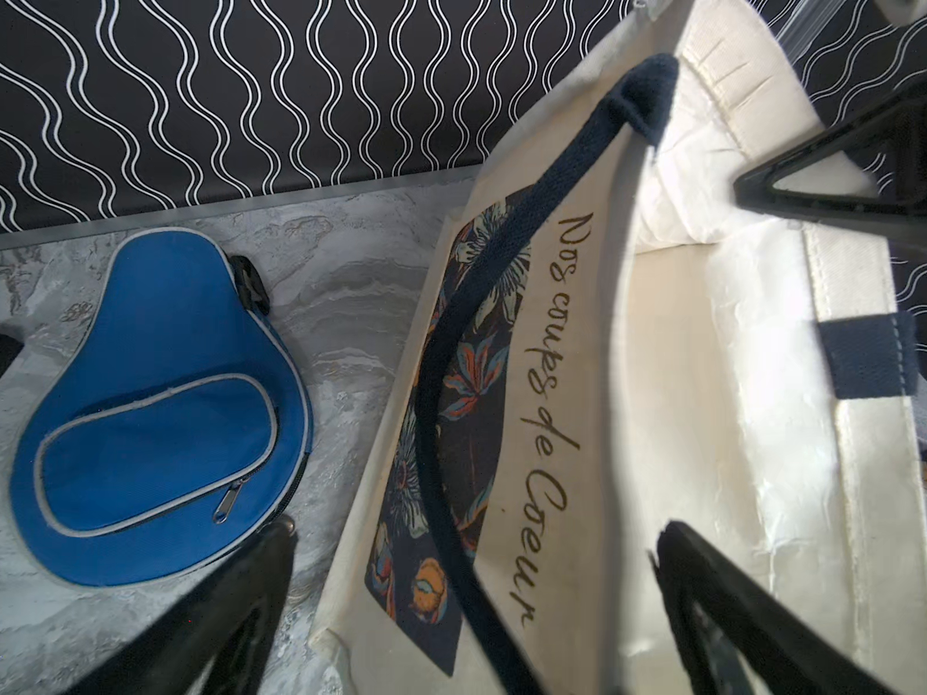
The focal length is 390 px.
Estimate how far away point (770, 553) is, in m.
0.23
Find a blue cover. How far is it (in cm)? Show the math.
Location: (172, 413)
Edges: (64, 371), (293, 489)
Apparent size = sqrt((293 - 64)^2 + (489 - 371)^2) = 258 px
Actual size ≈ 20.0 cm
Depth = focal length * actual size / apparent size = 390 * 20.0 / 258 = 30.2 cm
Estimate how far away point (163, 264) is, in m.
0.36
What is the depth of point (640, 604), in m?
0.09
